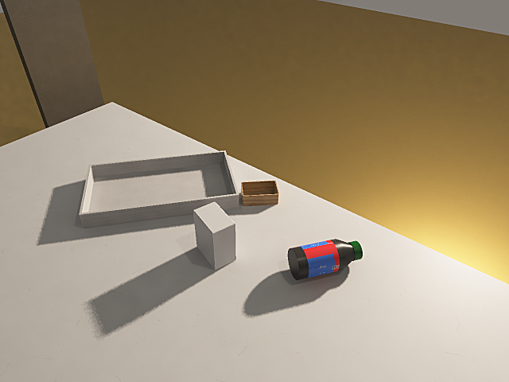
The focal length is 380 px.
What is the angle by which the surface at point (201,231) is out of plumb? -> Approximately 0°
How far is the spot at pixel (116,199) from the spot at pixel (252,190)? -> Approximately 26.0 centimeters
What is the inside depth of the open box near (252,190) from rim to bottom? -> Approximately 2.3 centimeters
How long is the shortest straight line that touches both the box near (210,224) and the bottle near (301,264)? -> Approximately 8.2 centimeters
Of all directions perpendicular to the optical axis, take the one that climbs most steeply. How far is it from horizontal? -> Approximately 51°
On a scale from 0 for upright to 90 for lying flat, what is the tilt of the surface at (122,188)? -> Approximately 90°
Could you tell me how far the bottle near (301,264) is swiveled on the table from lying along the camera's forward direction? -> Approximately 73°
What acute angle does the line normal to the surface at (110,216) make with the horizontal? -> Approximately 0°
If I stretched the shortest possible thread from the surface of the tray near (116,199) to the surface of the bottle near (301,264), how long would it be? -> Approximately 15.4 centimeters
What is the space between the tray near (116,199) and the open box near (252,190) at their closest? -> Approximately 0.8 centimeters
